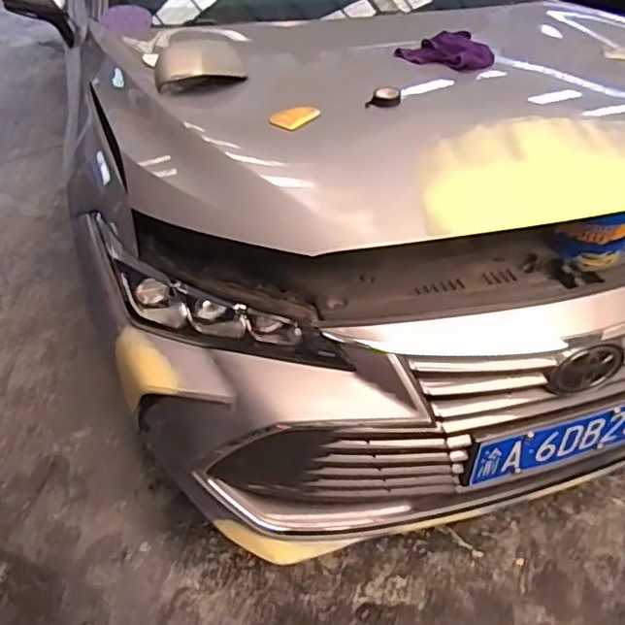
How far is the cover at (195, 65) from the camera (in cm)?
134.5
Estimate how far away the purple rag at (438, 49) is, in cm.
140.6
